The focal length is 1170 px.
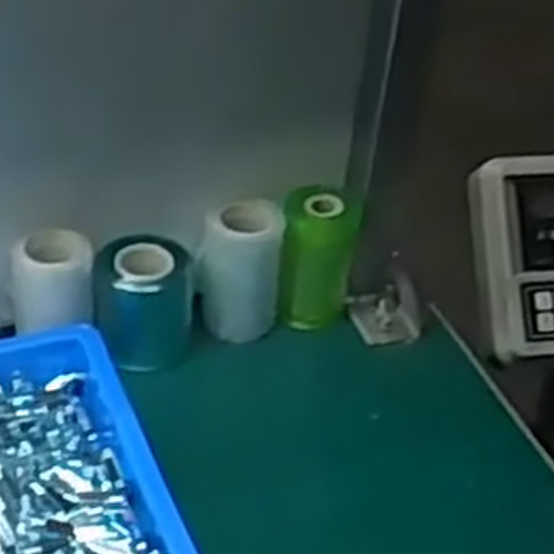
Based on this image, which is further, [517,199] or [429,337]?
[517,199]

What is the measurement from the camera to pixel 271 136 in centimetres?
78.4

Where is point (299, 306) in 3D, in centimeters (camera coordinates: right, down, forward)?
(1.5, 2.0, 76.6)

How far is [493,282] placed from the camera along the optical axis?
1.010 metres

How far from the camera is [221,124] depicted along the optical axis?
77.1 cm

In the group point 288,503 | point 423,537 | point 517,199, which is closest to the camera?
point 423,537

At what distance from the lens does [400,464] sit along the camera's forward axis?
0.691 m

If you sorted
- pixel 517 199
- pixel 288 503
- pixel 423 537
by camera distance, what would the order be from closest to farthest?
pixel 423 537, pixel 288 503, pixel 517 199

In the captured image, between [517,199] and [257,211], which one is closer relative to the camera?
[257,211]

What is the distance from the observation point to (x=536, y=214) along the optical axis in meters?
1.006

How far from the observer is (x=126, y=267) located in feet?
2.316

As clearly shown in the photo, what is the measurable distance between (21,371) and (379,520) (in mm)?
228

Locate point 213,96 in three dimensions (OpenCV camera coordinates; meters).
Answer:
(-0.041, -0.115, 0.759)

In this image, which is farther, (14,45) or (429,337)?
(429,337)

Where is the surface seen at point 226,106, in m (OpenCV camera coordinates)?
(-0.032, -0.109, 0.765)

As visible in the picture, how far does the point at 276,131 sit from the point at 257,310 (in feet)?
0.406

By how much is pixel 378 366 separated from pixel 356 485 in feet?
0.258

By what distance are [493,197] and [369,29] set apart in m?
0.339

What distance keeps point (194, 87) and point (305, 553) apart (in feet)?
0.982

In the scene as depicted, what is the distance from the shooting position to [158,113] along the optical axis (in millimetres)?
754

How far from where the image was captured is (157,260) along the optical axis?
70.7 cm

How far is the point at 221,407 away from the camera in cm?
77.4

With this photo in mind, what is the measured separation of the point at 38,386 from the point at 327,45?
0.277 metres
